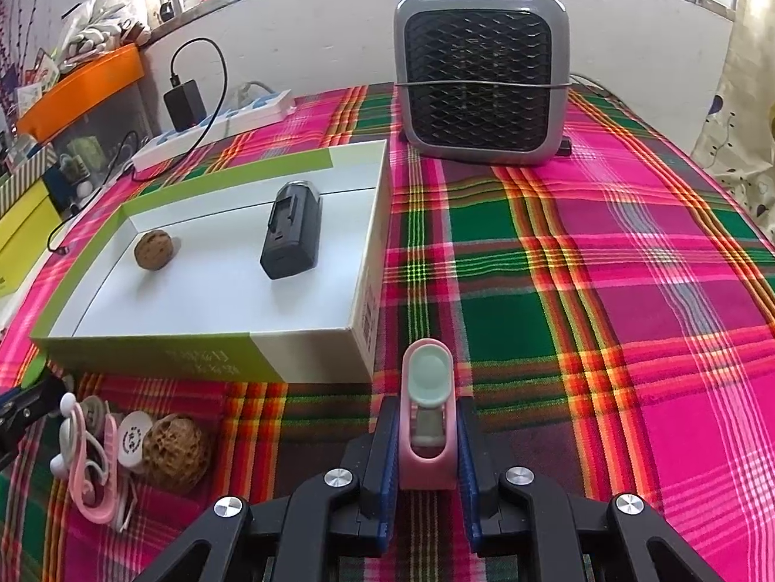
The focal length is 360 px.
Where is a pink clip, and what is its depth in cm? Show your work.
Position in the image: (420, 472)
Opposite edges: (400, 414), (455, 414)
Size in the image = 455 − 400 = 55 px
Physical size ≈ 1.7 cm
Distance = focal length × physical size ÷ size in the image = 360 × 1.7 ÷ 55 = 11.1 cm
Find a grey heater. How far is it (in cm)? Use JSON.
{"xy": [482, 53], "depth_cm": 17.7}
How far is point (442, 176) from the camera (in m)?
0.23
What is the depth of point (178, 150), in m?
0.37
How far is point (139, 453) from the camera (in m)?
0.10
